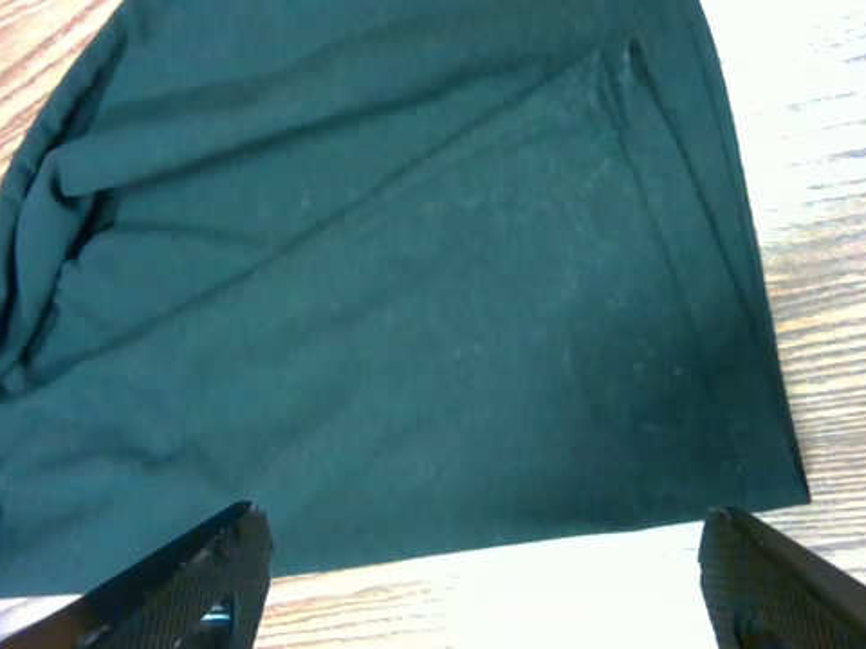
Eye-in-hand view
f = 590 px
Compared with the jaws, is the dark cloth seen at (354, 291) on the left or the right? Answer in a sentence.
To center on the dark cloth seen at (354, 291), the arm must translate left.
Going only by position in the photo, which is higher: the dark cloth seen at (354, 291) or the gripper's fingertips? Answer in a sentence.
In the photo, the dark cloth seen at (354, 291) appears higher than the gripper's fingertips.
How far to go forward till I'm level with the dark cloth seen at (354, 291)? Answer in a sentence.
Counting only the direction the gripper points, the dark cloth seen at (354, 291) is ahead of the jaw tips by 16.3 cm.
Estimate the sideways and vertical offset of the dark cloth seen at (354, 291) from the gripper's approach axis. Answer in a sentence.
In the tool frame, pointing the fingers straight at the dark cloth seen at (354, 291) calls for a shift of 5.7 cm left and 2.1 cm down.
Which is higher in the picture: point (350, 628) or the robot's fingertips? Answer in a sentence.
The robot's fingertips are higher in the picture.
